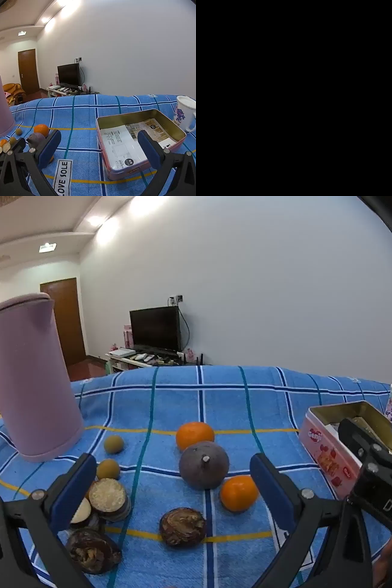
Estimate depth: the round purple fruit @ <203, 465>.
~0.156 meters
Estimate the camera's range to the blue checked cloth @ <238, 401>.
~0.295 meters
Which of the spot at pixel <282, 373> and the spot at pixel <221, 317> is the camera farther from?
the spot at pixel <221, 317>
